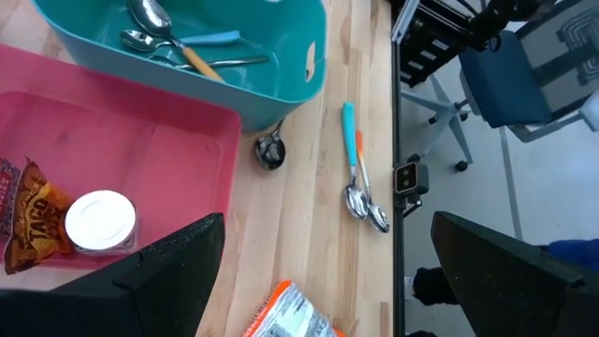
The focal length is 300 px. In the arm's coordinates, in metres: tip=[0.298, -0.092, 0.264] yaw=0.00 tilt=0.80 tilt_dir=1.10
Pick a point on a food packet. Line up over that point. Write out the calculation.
Food packet: at (292, 317)
Going straight down, the gripper lands at: (210, 262)
Gap right in the picture ≈ 0.088 m
Gap up in the picture ≈ -0.058 m
Picture right, in the arm's axes = (cos(yaw), sin(yaw)) = (cos(0.00), sin(0.00)) = (1.000, 0.000)
Picture up, in the arm's axes = (-sin(yaw), cos(yaw)) = (0.000, 1.000)
Move = gap right · picture right + gap up · picture up = 0.088 · (1.000, 0.000) + (-0.058) · (0.000, 1.000) = (0.088, -0.058) m
Target = tip + move = (0.298, -0.092) + (0.088, -0.058) = (0.386, -0.150) m
Length of the move = √(0.088² + (-0.058)²) = 0.105 m
Lined up before moving (within 0.02 m)? 0.105 ≥ 0.02, so no
